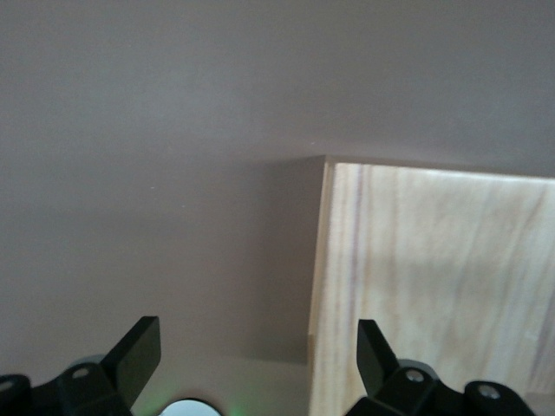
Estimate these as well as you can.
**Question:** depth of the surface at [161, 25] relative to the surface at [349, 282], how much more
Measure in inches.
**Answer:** 6.5

